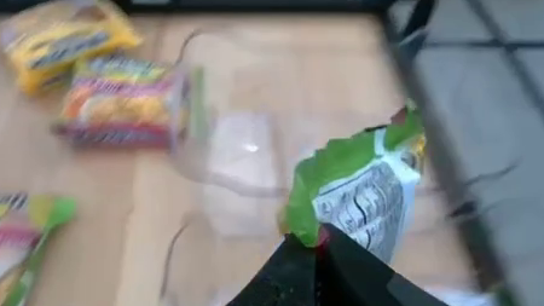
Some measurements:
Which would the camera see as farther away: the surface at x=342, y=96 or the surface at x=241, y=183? The surface at x=342, y=96.
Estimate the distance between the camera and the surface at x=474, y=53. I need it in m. Approximately 1.911 meters.
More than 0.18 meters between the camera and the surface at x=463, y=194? Yes.
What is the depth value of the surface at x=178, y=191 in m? Approximately 0.365 meters.
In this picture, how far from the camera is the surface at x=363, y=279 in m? Approximately 0.070 meters.
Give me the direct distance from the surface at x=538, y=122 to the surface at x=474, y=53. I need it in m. Approximately 0.467 meters.
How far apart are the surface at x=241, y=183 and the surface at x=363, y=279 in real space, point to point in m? Approximately 0.308 meters.
